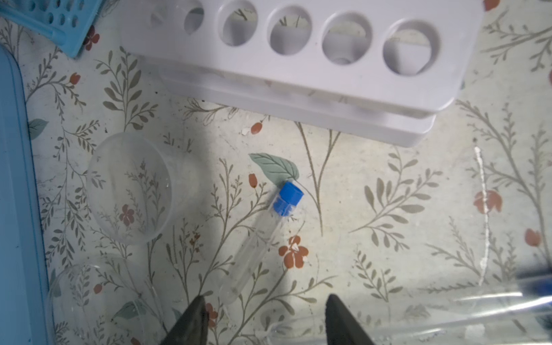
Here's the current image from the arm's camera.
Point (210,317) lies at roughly one hundred fifty-five millimetres from the camera.
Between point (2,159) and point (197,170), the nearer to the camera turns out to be point (197,170).
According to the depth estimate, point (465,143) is one hundred twenty-two millimetres from the camera.
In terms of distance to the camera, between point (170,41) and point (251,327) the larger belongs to point (251,327).
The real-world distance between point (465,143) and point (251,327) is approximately one hundred sixty-one millimetres.
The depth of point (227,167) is one hundred forty-eight millimetres.
